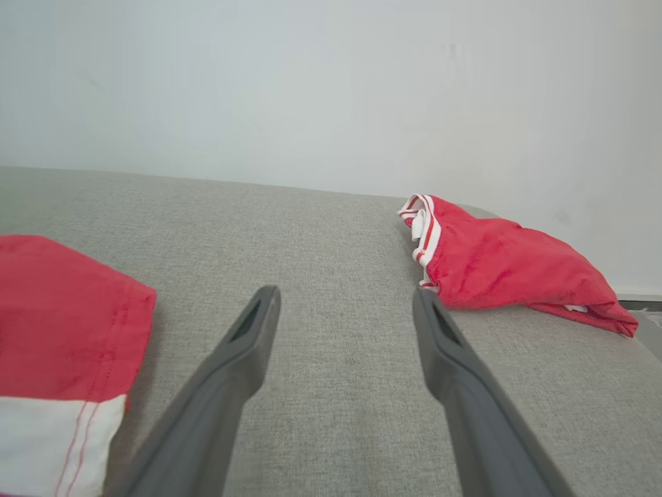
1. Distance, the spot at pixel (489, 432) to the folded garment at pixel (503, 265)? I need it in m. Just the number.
0.236
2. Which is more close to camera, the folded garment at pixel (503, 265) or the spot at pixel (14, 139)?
folded garment at pixel (503, 265)
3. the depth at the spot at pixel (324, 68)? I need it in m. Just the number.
0.522
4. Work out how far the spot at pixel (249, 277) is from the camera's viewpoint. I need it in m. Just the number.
0.258
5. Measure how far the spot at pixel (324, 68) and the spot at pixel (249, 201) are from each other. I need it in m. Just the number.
0.282
